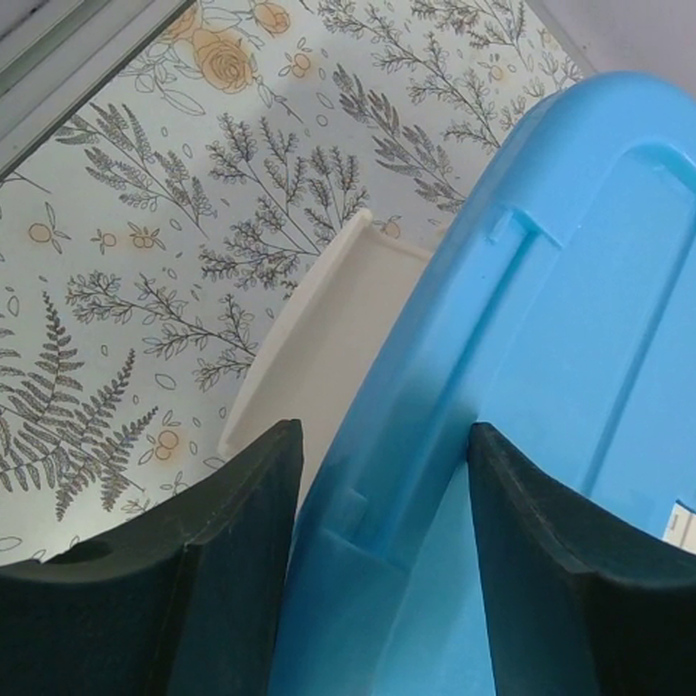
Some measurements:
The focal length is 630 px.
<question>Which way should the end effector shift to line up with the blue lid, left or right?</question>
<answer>right</answer>
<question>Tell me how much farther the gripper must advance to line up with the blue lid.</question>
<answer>approximately 3.9cm</answer>
